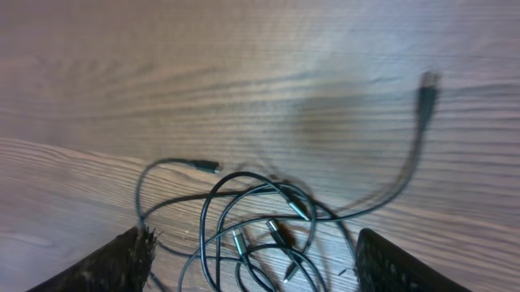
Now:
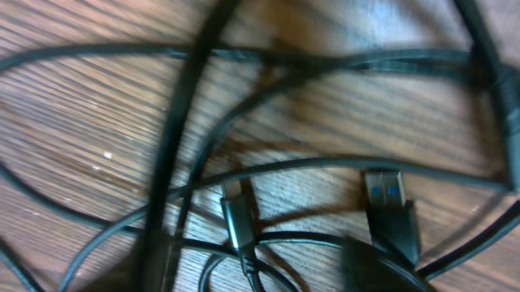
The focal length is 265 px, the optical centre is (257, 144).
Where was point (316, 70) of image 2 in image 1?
[241, 195]
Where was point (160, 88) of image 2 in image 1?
[200, 207]
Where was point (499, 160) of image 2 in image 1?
[303, 212]
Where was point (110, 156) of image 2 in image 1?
[187, 232]
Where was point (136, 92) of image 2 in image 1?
[193, 209]
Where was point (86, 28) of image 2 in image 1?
[177, 193]
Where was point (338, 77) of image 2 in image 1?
[248, 196]
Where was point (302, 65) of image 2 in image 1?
[237, 194]
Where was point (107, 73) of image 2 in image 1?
[184, 205]
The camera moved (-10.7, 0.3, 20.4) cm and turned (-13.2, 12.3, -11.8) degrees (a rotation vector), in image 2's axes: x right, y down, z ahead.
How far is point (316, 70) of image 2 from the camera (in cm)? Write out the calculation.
Same point in image 1: (241, 195)
Lens distortion: small
With the camera's turn undone = (241, 195) rotated by (13.2, -12.3, 11.8) degrees = (179, 124)
Parallax in x = 179 − 316 = -137 px
Pixels from centre = 179 − 257 = -78 px
Depth = (focal length × move right − pixels from centre × move ahead) ÷ parallax = (265 × (-10.7) − (-78) × 20.4) ÷ (-137) = (-2835.5 − (-1591.2)) ÷ (-137) = -1244.3 ÷ (-137) = 9.1 cm
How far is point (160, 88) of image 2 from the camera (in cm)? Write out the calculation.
Same point in image 1: (200, 207)
Lens distortion: small
With the camera's turn undone = (200, 207) rotated by (13.2, -12.3, 11.8) degrees = (133, 128)
Parallax in y = 128 − 88 = 40 px
Pixels from centre = 128 − 144 = -16 px
Depth = (focal length × move down − pixels from centre × move ahead) ÷ parallax = (265 × 0.3 − (-16) × 20.4) ÷ 40 = (79.5 − (-326.4)) ÷ 40 = 405.9 ÷ 40 = 10.1 cm
